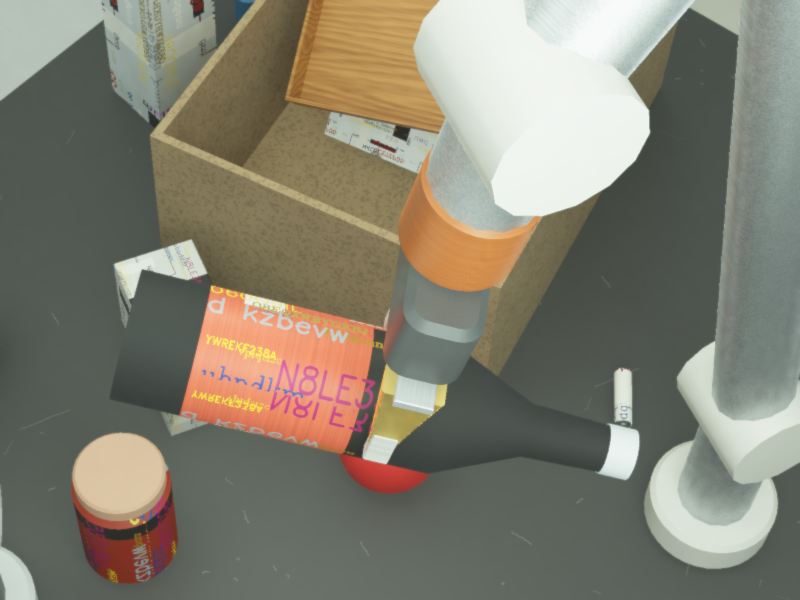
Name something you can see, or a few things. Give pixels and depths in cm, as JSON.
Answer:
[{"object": "bottle", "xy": [329, 385], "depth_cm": 95.0}]

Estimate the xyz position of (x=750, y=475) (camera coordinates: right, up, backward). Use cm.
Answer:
(24.8, -12.4, -121.7)

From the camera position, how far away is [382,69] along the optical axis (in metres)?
1.434

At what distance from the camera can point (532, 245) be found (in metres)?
1.318

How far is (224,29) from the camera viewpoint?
1630 millimetres

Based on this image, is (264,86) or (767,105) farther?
(264,86)

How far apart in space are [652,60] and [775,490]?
0.398 meters

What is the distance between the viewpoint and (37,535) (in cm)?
132.1

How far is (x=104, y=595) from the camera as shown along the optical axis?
1296 mm

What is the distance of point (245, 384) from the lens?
0.945 metres

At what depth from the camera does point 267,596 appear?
1.302m

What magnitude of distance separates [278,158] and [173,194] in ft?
0.594

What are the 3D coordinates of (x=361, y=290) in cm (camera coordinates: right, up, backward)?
(-3.0, 0.7, -135.7)

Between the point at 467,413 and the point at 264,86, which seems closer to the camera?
the point at 467,413

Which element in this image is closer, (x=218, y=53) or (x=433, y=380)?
(x=433, y=380)

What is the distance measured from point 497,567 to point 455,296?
529 millimetres

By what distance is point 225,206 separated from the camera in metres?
1.358

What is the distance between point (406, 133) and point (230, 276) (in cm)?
20.0
